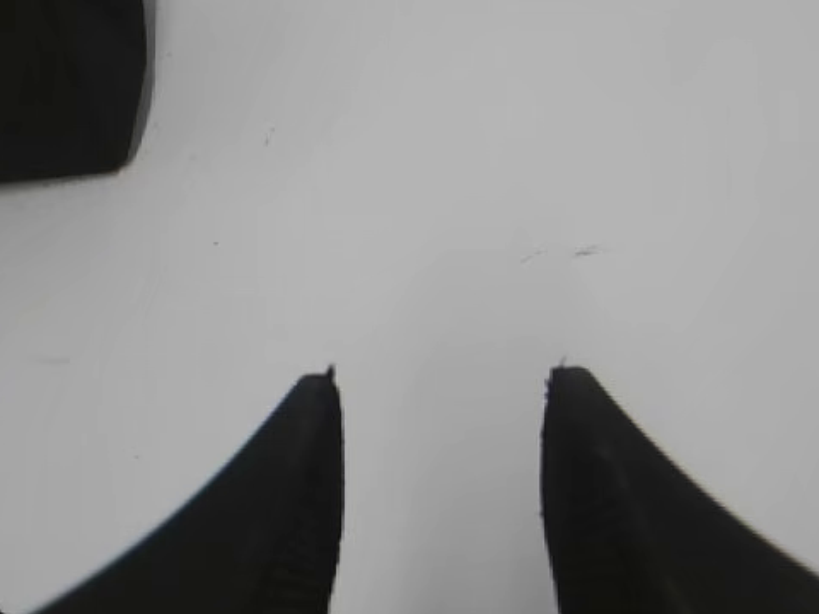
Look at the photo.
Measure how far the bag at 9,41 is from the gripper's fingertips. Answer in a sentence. The distance separating the bag at 9,41 from the fingertips is 30.4 cm.
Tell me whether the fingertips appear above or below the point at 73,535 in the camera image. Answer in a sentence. The fingertips appear above the point at 73,535 in the camera image.
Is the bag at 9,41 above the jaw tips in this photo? Yes.
